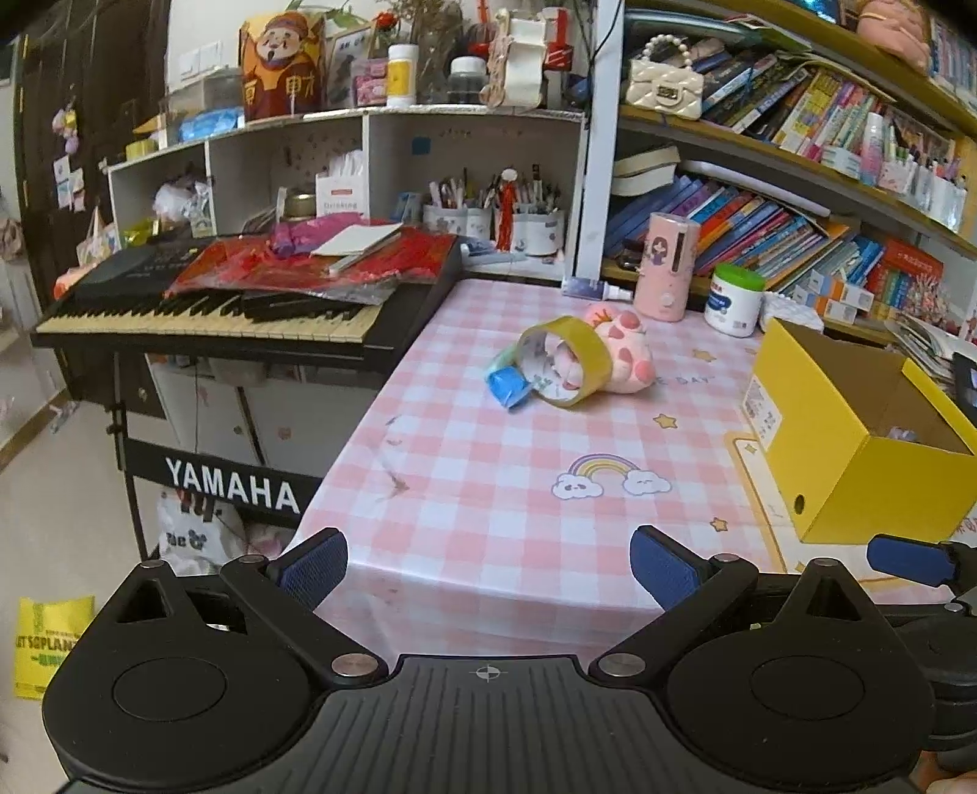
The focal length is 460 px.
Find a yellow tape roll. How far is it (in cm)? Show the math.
Pixel: (534, 362)
Endpoints: (541, 324), (587, 396)
Size in the image = sqrt((587 - 541)^2 + (396 - 324)^2) = 85 px
Real size ≈ 8.1 cm
Depth = focal length * real size / size in the image = 460 * 8.1 / 85 = 43.8 cm
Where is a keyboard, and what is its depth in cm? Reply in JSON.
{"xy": [120, 309], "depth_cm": 62.5}
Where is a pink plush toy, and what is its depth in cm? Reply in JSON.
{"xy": [618, 326], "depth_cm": 46.3}
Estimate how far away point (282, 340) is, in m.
0.55
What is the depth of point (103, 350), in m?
0.59
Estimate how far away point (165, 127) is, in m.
0.72
